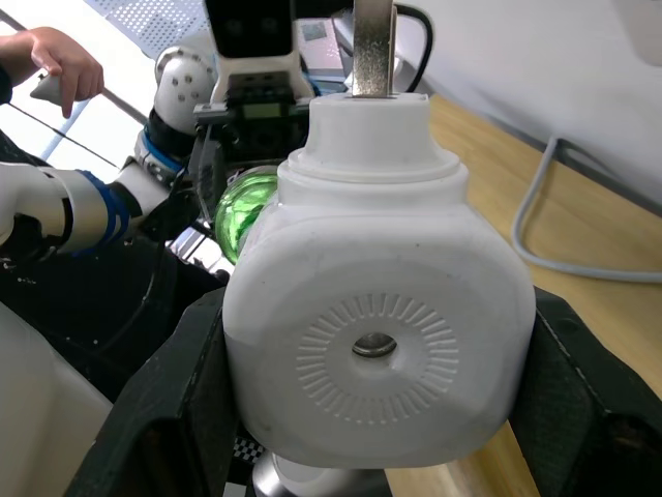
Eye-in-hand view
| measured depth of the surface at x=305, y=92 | 22.3 centimetres |
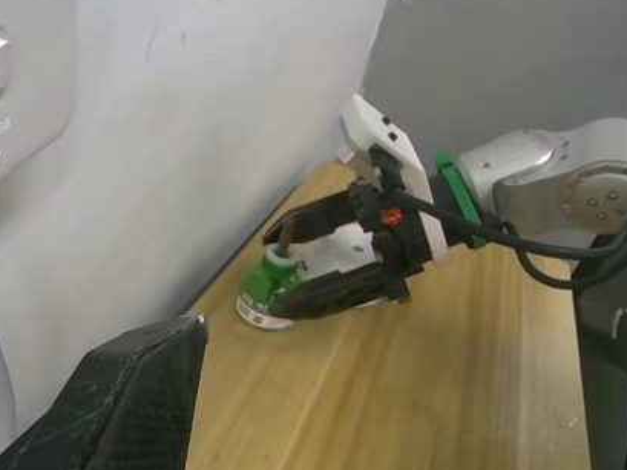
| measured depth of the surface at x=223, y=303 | 41.8 centimetres |
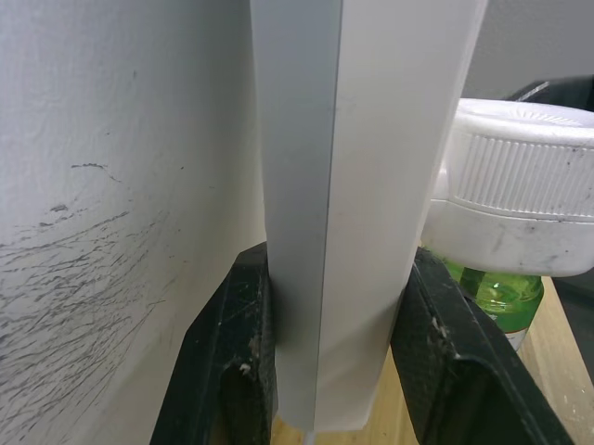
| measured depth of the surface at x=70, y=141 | 7.4 centimetres |
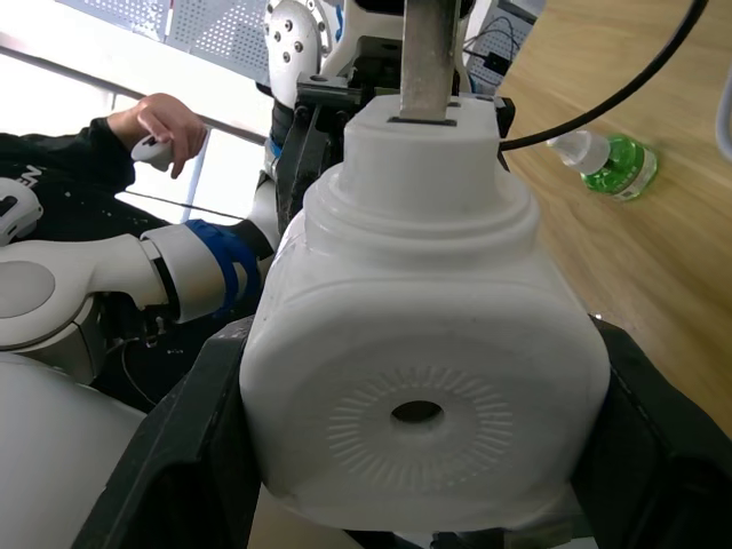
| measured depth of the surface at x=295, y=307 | 6.1 centimetres |
